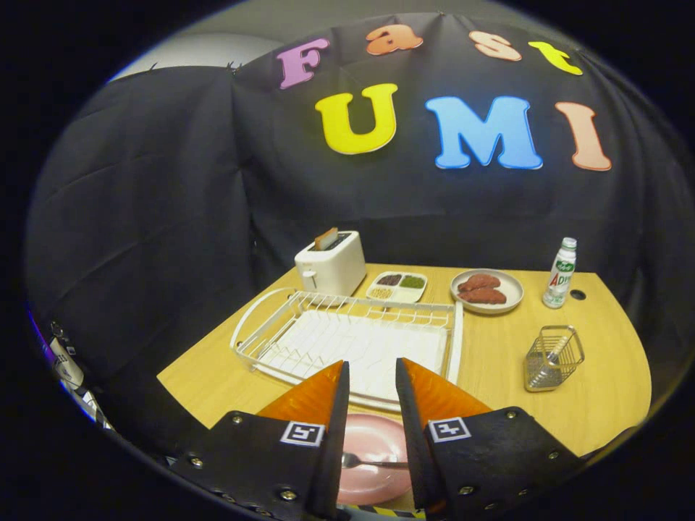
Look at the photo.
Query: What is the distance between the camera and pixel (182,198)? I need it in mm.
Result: Roughly 734 mm.
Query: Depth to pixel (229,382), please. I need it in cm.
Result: Roughly 39.8 cm.
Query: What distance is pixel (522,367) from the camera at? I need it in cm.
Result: Roughly 29.9 cm.
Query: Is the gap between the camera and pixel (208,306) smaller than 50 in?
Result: Yes.
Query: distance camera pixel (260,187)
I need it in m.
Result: Roughly 0.949 m.
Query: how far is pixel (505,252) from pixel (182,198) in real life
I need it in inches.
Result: Roughly 47.4 in.
